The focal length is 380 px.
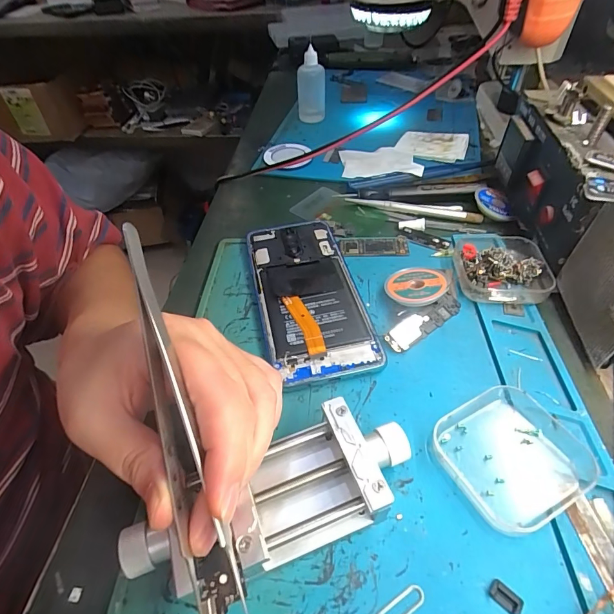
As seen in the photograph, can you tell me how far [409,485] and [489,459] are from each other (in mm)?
46

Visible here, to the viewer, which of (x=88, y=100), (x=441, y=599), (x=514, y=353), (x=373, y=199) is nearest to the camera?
(x=441, y=599)

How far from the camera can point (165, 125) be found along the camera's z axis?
3.527 ft

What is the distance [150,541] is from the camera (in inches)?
6.71

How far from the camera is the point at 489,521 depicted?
0.188 metres

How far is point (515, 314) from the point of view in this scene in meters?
0.274

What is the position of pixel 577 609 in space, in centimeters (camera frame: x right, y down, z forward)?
(11.7, 13.0, 16.5)

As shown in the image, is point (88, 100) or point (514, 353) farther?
point (88, 100)

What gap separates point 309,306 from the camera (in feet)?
0.914

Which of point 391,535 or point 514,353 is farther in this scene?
point 514,353

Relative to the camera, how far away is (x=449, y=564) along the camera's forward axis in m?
0.178

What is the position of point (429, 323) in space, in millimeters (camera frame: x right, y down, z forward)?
(87, 11, 271)

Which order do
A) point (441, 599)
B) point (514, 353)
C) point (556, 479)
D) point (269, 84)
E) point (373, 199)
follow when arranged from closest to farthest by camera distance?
1. point (441, 599)
2. point (556, 479)
3. point (514, 353)
4. point (373, 199)
5. point (269, 84)

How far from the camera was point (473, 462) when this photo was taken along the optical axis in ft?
0.678

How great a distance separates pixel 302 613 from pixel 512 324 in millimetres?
216

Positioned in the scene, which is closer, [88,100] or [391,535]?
[391,535]

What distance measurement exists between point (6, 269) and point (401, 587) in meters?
0.299

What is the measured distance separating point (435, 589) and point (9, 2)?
147.2 centimetres

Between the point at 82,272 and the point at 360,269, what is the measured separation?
0.759ft

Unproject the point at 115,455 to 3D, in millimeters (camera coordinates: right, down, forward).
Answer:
(-78, 61, 156)

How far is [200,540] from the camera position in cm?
14.4

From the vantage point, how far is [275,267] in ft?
1.013

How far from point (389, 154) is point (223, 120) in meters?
0.798
